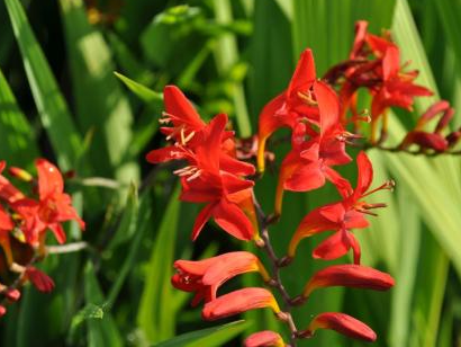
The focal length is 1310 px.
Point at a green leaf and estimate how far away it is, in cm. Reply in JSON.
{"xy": [161, 278], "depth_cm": 68.7}
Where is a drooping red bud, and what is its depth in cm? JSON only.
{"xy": [349, 278], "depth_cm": 53.1}
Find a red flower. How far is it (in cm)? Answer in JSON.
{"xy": [316, 150], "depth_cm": 53.4}
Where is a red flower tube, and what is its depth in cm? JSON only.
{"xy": [214, 273], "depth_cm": 51.9}
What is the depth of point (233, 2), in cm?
83.5
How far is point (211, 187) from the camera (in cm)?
53.3
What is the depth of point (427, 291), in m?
0.75
